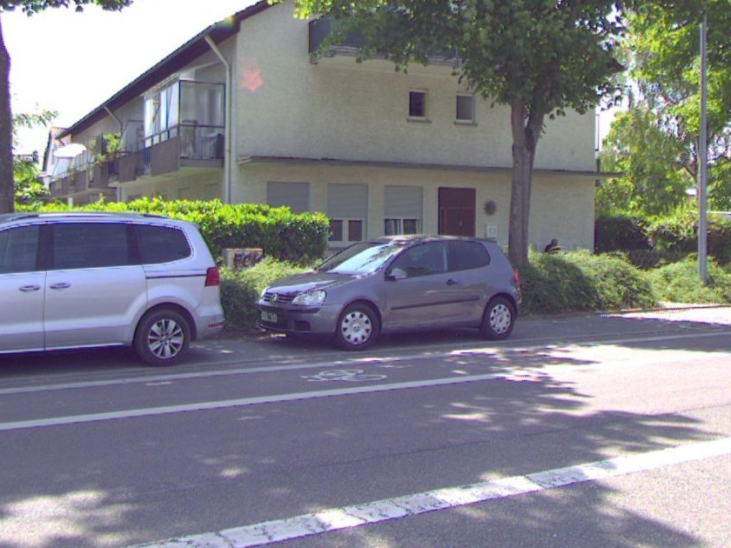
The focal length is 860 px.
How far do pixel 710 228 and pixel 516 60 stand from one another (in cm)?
1229

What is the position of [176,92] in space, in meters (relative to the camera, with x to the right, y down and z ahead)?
(-6.12, -5.63, 26.88)

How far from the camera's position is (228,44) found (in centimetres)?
2244

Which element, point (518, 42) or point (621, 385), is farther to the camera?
point (518, 42)

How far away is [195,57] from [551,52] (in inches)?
512

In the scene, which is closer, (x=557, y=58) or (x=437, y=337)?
(x=437, y=337)

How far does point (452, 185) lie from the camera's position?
25.7 meters

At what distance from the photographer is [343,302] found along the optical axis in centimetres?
1133

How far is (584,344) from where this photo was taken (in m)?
11.6

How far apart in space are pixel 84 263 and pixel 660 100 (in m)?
26.6

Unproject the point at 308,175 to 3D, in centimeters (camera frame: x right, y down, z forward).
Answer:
(-161, -262, 2348)

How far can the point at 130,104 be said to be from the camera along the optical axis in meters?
33.1

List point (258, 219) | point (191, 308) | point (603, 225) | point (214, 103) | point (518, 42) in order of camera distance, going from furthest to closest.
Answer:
point (603, 225) → point (214, 103) → point (258, 219) → point (518, 42) → point (191, 308)

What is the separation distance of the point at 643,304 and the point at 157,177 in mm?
17625

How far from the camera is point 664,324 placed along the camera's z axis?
15068 millimetres

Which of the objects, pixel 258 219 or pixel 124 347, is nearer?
pixel 124 347

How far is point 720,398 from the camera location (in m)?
7.65

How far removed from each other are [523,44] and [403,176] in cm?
944

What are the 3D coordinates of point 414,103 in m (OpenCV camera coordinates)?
(1.64, -5.67, 29.72)

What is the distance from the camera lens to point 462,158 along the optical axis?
25.8m

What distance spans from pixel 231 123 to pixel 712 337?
1350cm

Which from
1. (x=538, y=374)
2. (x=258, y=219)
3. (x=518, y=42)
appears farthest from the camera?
(x=258, y=219)

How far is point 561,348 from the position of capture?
37.3 feet
